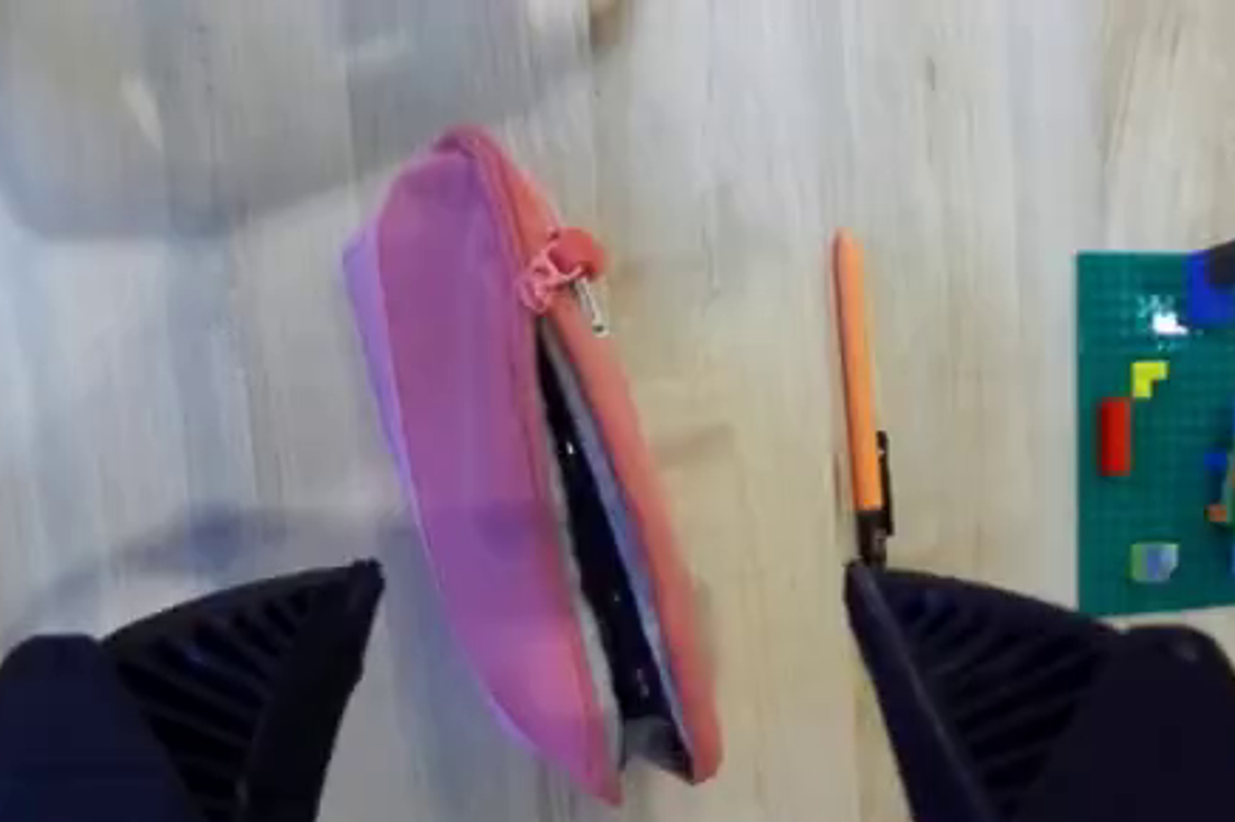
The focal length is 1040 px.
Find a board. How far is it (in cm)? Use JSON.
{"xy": [1222, 426], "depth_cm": 47.0}
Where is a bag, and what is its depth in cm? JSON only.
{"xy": [508, 539], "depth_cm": 31.8}
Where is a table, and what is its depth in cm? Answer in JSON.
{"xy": [111, 369], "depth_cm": 35.7}
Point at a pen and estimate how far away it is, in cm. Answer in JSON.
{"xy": [859, 384], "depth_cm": 42.2}
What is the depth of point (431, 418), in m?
0.333
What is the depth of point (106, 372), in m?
0.357
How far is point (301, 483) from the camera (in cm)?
37.5
